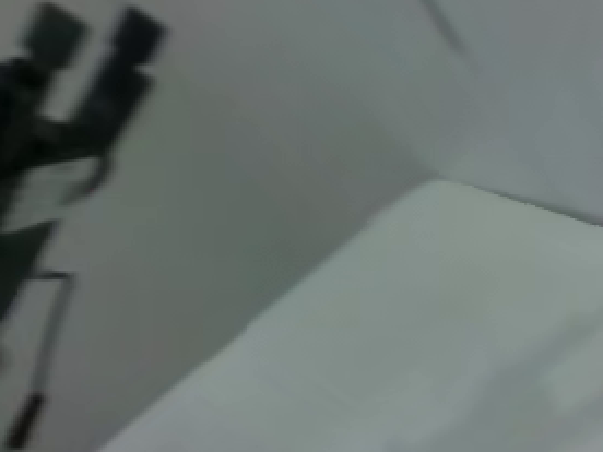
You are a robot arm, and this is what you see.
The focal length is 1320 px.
> what depth is the point at (77, 352) at
Report lengths in inches.
45.3
> When you look at this photo, can you tell me which of the two, the point at (372, 319) or the point at (479, 431), is positioned farther away from the camera that took it?
point at (372, 319)
> Quick one: the point at (223, 376) or the point at (180, 1), which is farther out from the camera?
point at (180, 1)
> What's the depth of the point at (527, 42) in this frame in inches?
24.7
> How far away from the viewer does the point at (36, 114) sit in inches?
22.2
> need distance the point at (180, 1) to the point at (77, 352)
Report lengths in inches.
12.2
> Straight-line distance, the point at (36, 114) to the point at (372, 319) in inches?
12.8
